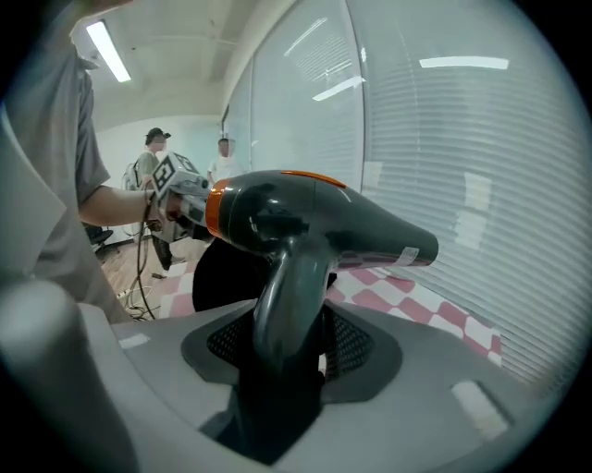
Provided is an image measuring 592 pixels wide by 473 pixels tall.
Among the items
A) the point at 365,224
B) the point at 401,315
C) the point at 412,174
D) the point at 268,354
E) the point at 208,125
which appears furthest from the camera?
the point at 208,125

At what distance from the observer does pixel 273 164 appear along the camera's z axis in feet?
2.892

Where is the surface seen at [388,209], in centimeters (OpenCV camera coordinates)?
(29.1, -6.8, 37.9)

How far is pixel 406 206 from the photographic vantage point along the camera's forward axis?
33.0cm

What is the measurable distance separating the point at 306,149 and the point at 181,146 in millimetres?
2785

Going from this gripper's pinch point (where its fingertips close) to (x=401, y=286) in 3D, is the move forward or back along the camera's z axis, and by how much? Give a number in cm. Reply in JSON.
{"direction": "forward", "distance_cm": 20.3}

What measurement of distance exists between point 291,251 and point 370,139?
47.6 centimetres

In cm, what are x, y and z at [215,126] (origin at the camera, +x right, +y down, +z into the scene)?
(-156.8, -214.1, 222.4)

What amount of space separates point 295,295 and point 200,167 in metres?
3.090

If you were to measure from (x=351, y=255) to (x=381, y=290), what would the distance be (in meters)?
0.305

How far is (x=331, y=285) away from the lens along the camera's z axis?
339 millimetres

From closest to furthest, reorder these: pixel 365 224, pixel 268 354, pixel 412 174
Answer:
pixel 268 354
pixel 365 224
pixel 412 174

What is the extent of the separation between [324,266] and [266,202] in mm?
59

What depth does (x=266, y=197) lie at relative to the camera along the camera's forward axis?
95mm

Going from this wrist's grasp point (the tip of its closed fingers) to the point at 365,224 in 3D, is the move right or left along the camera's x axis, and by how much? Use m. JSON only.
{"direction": "right", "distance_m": 0.061}

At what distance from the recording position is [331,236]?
9.7 cm

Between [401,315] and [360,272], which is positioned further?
[360,272]

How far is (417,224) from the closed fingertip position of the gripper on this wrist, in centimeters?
41.2

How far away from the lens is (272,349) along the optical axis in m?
0.071

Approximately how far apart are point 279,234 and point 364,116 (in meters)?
0.497

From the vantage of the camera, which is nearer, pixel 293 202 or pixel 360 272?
pixel 293 202

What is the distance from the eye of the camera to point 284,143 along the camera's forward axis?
28.80 inches

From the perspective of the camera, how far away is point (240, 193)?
96mm

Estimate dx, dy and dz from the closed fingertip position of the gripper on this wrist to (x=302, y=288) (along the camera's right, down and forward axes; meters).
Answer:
(0.012, -0.017, -0.022)

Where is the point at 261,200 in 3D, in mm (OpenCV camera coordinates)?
(-22, -21, 95)

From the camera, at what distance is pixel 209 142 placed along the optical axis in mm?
2254

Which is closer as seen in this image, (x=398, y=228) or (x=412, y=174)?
(x=398, y=228)
